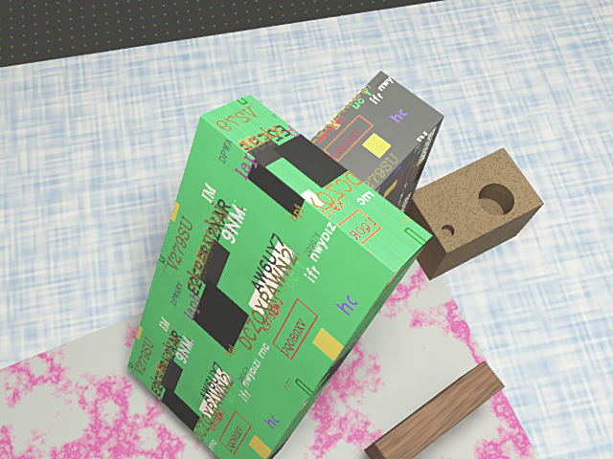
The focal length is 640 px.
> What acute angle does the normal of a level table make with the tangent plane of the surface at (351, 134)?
approx. 90 degrees
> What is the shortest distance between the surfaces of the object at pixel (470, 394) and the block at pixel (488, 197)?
approx. 8.7 cm
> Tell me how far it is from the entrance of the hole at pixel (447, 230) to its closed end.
approx. 0.9 cm
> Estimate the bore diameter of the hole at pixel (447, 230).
approx. 1.1 cm
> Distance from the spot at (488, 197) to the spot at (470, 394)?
approx. 17.8 cm
